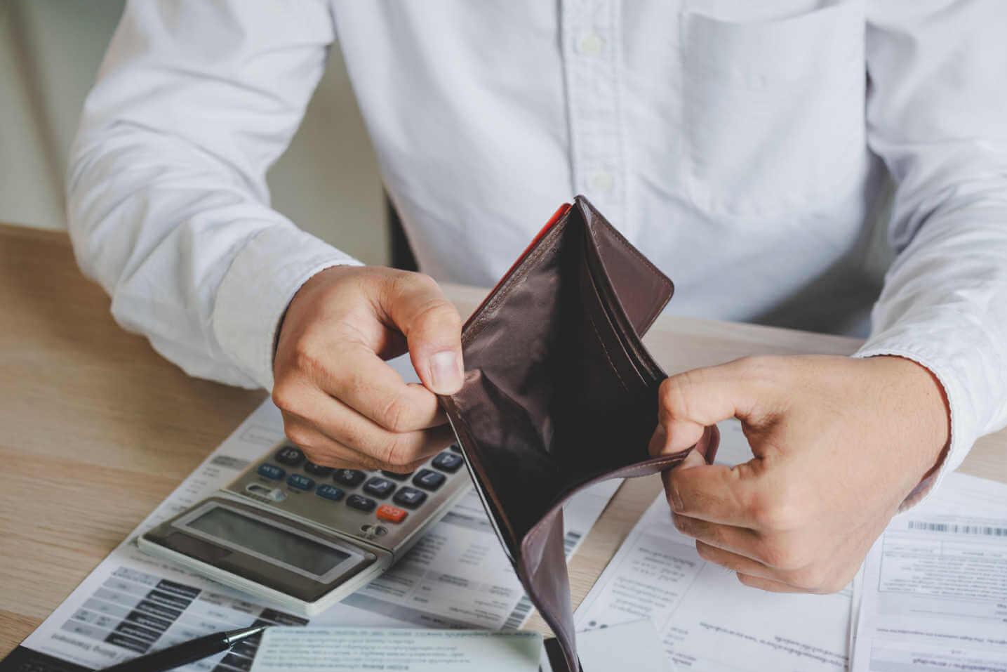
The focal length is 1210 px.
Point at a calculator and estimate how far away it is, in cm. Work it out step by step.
Location: (308, 526)
Edge pixels: (142, 551), (467, 486)
Apparent span = sqrt((467 - 142)^2 + (551 - 486)^2) = 331 px
Actual span: about 14.0 cm
Depth = focal length * actual span / apparent span = 1210 * 14.0 / 331 = 51.2 cm
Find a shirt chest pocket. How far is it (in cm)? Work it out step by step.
Location: (772, 110)
Edge pixels: (728, 213), (819, 9)
Apparent span = sqrt((819 - 728)^2 + (213 - 9)^2) = 223 px
Actual span: about 12.4 cm
Depth = focal length * actual span / apparent span = 1210 * 12.4 / 223 = 67.3 cm
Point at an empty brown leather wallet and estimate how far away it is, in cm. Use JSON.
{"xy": [558, 392], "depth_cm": 47.8}
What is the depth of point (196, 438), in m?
0.583
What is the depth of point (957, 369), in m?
0.488
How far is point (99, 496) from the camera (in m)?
0.543
